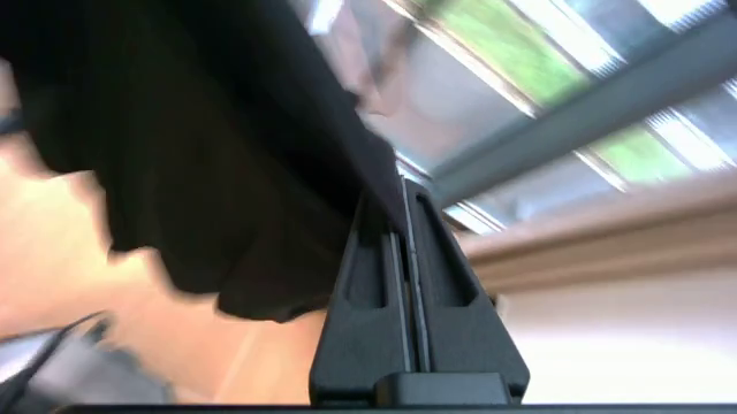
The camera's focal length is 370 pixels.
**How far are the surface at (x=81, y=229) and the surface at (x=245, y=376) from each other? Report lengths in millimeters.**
567

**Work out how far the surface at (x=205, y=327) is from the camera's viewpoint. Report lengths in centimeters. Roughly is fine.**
99

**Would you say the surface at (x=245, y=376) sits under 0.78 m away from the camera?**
No.

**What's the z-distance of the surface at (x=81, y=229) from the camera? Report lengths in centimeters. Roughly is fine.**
93

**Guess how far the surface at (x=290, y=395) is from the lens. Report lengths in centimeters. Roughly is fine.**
104

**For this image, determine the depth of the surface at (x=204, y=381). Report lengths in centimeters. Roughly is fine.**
97

